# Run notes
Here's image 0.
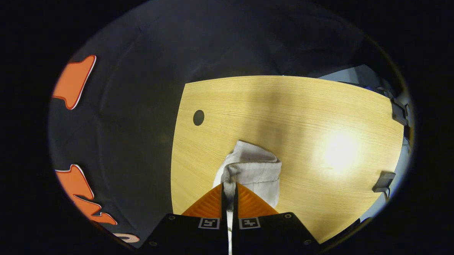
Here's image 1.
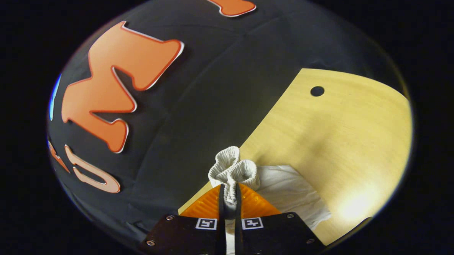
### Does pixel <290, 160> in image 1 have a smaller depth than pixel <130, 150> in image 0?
Yes

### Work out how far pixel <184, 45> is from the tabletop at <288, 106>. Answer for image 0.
43.5 cm

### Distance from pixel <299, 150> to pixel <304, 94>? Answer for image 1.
17.2 cm

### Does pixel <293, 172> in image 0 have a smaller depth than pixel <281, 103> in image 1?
Yes

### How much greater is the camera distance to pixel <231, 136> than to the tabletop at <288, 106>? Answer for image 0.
6.9 cm

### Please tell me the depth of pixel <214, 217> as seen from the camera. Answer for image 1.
6.6 cm

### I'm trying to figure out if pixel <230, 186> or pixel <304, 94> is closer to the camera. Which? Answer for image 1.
Pixel <230, 186>

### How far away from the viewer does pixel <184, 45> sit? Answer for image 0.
34.7 cm

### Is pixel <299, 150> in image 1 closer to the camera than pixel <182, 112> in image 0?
Yes

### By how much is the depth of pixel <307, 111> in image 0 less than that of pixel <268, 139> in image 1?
5.7 cm

